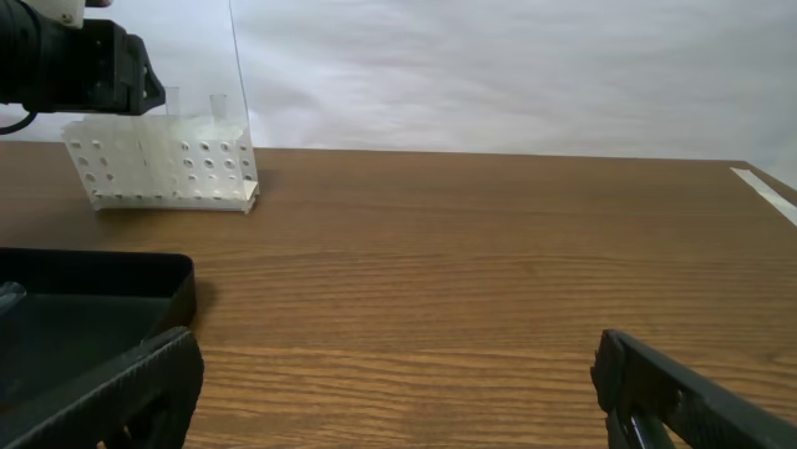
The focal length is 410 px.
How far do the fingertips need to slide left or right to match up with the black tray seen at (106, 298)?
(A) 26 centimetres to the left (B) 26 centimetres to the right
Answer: A
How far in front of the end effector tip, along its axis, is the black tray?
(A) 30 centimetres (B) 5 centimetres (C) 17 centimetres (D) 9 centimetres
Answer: C
